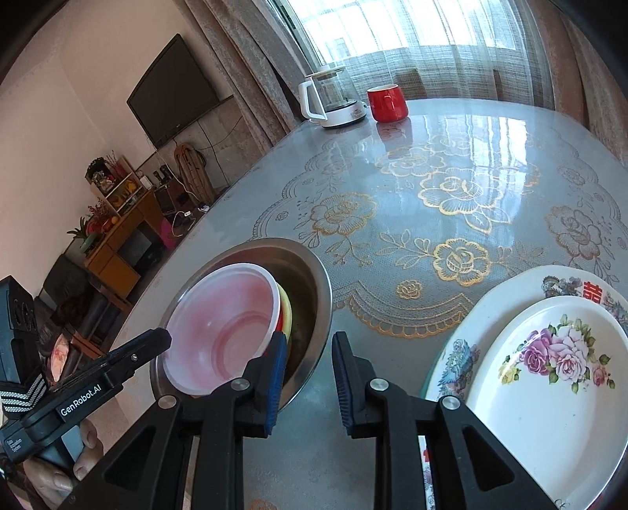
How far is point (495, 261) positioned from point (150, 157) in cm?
264.1

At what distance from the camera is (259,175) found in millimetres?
509

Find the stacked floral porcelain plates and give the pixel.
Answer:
(557, 376)

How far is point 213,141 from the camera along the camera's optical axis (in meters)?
1.42

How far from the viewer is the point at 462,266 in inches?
7.10

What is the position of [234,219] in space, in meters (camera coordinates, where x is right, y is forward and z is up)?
(-0.132, 0.408, 0.096)

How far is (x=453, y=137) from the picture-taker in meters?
0.33

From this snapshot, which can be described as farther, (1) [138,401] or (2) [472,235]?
(1) [138,401]

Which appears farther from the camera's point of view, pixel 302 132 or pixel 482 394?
pixel 302 132

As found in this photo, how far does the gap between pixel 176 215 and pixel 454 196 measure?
207.7 cm

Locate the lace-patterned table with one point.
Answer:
(431, 188)

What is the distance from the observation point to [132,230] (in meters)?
2.11

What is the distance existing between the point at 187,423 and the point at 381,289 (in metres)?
0.18

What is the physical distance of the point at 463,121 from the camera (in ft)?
1.19

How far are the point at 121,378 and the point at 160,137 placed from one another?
214.8 centimetres

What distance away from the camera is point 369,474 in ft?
0.36

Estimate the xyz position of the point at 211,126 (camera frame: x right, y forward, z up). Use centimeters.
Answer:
(-65.9, 131.8, 100.2)

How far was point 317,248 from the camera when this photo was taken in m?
0.27

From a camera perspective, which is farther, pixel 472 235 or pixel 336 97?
pixel 336 97
